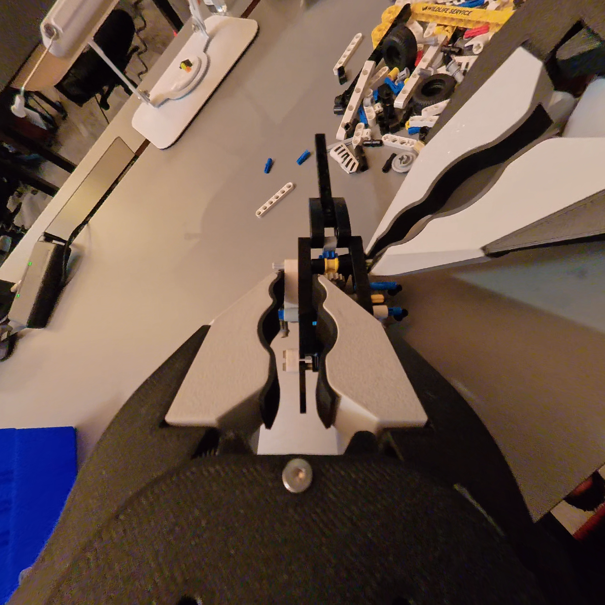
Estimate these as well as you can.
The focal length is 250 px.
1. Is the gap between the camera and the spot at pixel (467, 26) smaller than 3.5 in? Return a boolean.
False
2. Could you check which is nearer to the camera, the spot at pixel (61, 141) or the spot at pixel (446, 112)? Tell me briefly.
It looks like the spot at pixel (446, 112) is nearer.
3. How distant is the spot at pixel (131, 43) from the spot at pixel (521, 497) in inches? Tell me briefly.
roughly 90.0 in
